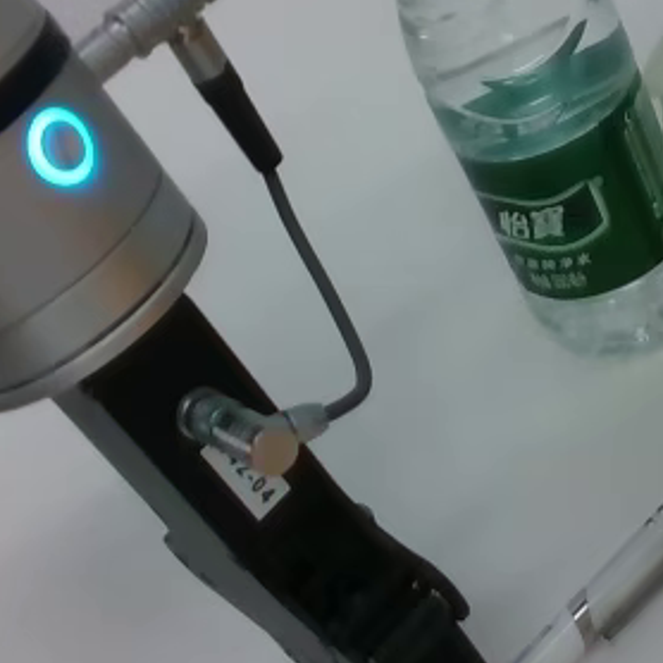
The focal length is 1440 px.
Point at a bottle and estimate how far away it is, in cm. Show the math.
Pixel: (521, 56)
Edges: (427, 101), (618, 19)
Apparent size = √((618 − 427)² + (101 − 19)²) = 208 px
True size ≈ 5.7 cm
Depth = focal length × true size ÷ apparent size = 1440 × 5.7 ÷ 208 = 39.5 cm
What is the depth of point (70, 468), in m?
0.520
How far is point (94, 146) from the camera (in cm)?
25.5
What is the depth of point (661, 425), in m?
0.423
